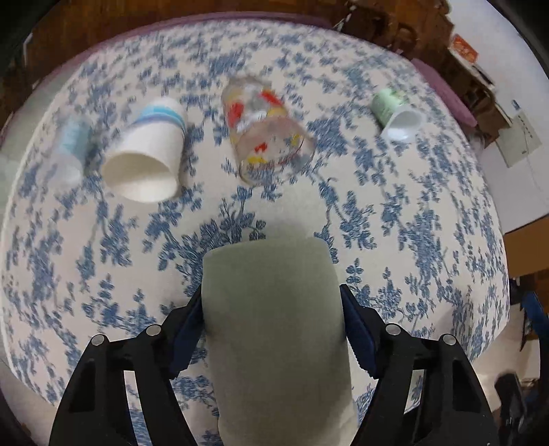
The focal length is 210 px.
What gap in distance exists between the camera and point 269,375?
77 millimetres

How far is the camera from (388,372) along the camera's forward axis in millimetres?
50

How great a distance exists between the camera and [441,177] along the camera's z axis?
244 mm

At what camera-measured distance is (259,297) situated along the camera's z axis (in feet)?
0.29

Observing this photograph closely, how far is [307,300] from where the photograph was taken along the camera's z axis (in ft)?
0.30

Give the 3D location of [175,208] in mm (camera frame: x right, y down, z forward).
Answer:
(-89, -22, 175)

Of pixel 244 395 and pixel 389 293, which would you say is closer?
pixel 244 395

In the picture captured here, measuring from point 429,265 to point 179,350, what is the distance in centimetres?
25.5

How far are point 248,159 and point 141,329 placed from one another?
0.614 ft

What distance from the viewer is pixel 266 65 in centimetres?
25.6

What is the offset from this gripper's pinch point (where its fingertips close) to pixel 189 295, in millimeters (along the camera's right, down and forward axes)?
(-68, 16, 26)

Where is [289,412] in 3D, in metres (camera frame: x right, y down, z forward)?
(0.007, 0.080, 0.068)

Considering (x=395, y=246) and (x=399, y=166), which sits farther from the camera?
(x=399, y=166)

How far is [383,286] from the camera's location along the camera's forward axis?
18.1cm

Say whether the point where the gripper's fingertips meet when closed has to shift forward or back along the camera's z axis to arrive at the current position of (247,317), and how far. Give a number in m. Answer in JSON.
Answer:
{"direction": "back", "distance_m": 0.044}

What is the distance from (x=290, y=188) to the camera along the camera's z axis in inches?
7.71

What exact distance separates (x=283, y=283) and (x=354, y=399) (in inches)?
6.53

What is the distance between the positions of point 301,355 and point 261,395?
0.086ft

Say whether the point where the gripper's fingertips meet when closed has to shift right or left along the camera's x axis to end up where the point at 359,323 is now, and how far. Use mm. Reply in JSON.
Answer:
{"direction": "right", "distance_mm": 39}

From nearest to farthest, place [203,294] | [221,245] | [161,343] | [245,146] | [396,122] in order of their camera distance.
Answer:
1. [161,343]
2. [203,294]
3. [245,146]
4. [221,245]
5. [396,122]

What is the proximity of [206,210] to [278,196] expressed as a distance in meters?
0.07

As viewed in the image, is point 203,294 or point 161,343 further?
point 203,294

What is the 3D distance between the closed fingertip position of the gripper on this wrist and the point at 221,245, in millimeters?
65

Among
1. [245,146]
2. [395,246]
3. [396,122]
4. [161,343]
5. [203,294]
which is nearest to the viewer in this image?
[161,343]

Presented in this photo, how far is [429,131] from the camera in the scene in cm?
27.7

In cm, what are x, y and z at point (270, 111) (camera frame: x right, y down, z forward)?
(-0.3, -9.4, 14.4)

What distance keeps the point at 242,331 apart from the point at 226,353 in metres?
0.01
